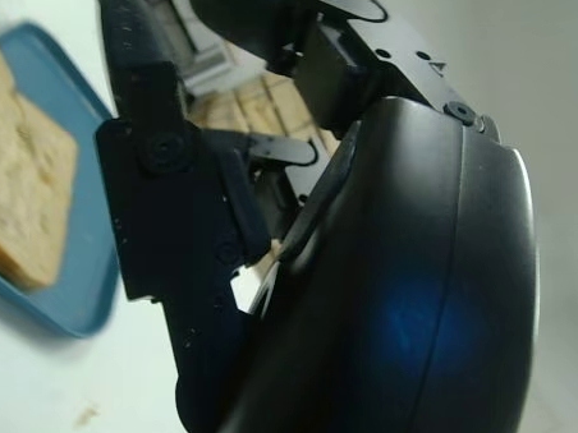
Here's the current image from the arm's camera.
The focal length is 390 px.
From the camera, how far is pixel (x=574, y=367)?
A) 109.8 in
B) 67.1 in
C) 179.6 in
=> A) 109.8 in
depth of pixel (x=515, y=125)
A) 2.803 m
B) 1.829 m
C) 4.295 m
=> A) 2.803 m
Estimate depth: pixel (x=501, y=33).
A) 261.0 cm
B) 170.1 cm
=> A) 261.0 cm
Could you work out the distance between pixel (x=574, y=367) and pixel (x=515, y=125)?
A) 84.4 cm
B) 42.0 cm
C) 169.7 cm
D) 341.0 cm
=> C) 169.7 cm
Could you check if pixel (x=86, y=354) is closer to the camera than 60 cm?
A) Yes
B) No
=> A) Yes
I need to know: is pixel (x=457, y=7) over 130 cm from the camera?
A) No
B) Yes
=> B) Yes
